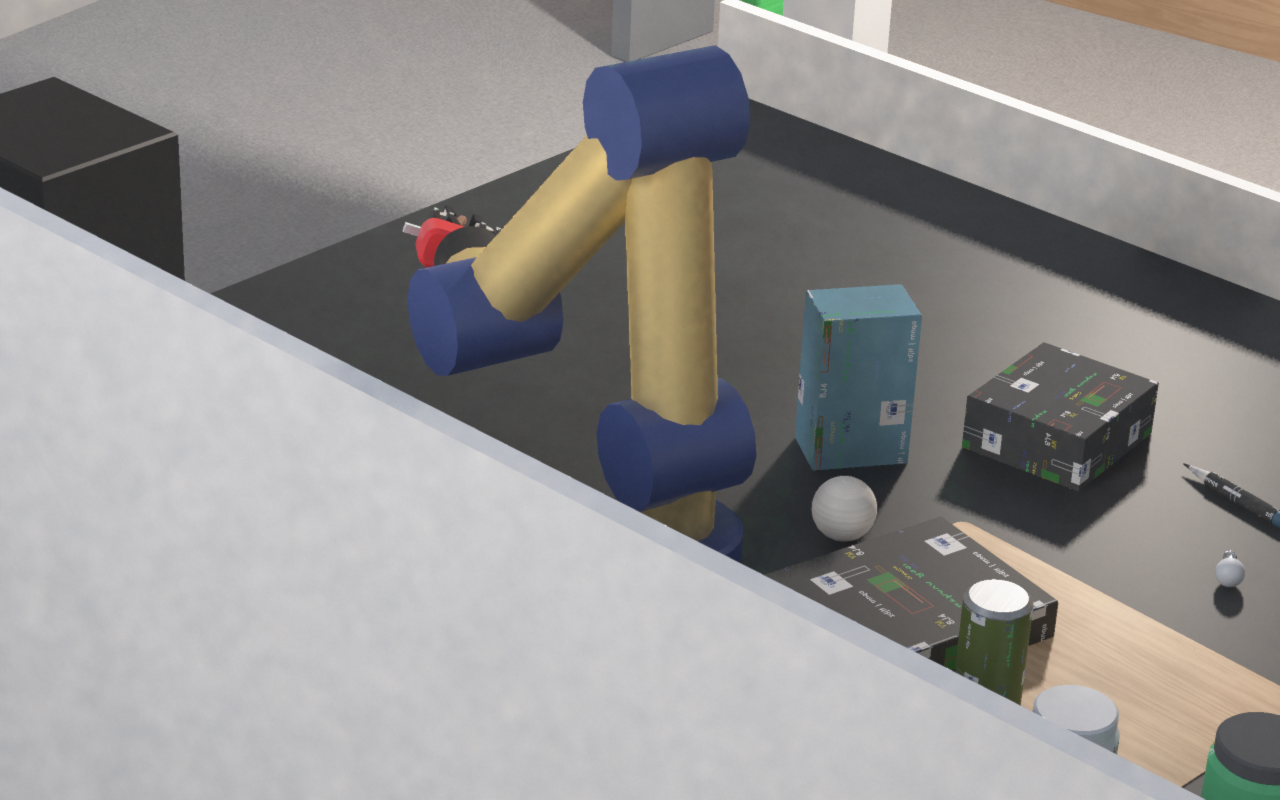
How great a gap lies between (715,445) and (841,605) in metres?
0.168

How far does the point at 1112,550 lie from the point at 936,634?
265 millimetres

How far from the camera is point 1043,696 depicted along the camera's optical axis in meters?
2.048

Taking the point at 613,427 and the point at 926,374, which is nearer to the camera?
the point at 613,427

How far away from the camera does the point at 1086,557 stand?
2433 mm

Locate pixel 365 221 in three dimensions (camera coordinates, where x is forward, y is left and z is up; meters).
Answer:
(4.755, 0.466, 0.303)

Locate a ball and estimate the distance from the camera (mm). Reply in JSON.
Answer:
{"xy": [844, 508], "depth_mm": 2406}

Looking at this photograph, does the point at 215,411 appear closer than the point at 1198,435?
Yes

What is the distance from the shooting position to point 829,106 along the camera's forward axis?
322.0 cm

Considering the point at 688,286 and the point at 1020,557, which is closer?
the point at 688,286

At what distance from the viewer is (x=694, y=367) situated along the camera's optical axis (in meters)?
2.292

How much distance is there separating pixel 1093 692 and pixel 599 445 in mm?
510

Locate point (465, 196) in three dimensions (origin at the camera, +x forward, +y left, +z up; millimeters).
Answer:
(3033, 189, 220)

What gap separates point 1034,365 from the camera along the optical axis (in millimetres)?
2623

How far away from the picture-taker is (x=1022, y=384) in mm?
2589

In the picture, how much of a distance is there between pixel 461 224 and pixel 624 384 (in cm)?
22.1

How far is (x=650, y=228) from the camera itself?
7.371ft

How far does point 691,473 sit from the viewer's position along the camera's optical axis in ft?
7.582
